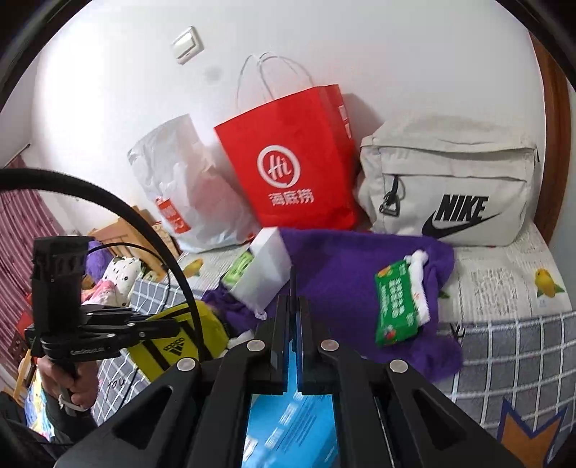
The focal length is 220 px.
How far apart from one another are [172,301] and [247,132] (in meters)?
0.376

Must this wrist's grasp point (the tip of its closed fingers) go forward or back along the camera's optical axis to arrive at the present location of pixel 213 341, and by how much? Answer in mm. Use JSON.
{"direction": "forward", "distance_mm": 65}

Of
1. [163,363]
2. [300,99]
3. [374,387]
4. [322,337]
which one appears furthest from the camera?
[300,99]

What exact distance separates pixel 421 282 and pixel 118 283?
145.7cm

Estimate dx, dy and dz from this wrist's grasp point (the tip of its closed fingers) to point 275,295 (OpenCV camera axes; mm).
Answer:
(-30, 46, 227)

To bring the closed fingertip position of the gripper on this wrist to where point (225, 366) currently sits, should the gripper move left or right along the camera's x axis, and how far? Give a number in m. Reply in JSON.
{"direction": "left", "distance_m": 0.024}

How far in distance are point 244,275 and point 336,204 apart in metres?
0.202

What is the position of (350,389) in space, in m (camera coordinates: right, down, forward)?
(0.017, 0.044, 0.055)

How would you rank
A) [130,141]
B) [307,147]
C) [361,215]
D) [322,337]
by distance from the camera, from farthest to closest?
[130,141]
[361,215]
[307,147]
[322,337]

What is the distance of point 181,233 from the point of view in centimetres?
49.1

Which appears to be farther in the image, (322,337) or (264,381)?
(322,337)

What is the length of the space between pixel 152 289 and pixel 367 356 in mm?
499

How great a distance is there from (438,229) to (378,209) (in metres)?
0.106

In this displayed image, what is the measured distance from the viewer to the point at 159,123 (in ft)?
1.748

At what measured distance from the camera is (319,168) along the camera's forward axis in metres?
0.353

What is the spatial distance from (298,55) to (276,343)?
1.587ft

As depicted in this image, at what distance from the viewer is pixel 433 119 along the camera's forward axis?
0.272m

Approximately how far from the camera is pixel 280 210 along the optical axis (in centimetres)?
45.3

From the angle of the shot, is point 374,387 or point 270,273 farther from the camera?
point 270,273

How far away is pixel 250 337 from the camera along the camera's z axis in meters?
0.272

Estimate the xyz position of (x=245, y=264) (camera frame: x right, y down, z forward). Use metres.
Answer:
(-0.082, 0.035, 0.375)

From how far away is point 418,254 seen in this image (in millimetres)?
276

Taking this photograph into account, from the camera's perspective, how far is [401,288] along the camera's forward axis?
0.264 m

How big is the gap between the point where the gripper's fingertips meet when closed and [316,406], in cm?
11.1

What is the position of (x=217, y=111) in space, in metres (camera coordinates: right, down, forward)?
(-0.192, -0.336, 0.462)

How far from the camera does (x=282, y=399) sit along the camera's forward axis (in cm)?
17.2

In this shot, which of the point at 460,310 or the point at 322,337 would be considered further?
the point at 460,310
